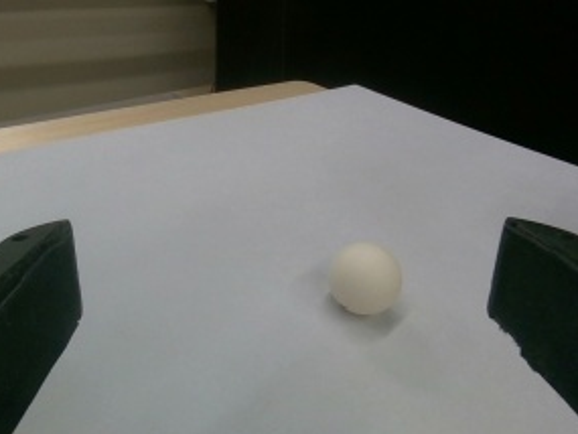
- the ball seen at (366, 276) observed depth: 24 cm.
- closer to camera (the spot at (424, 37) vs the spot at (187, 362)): The spot at (187, 362).
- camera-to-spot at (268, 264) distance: 28 cm.
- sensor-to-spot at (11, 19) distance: 119 cm.
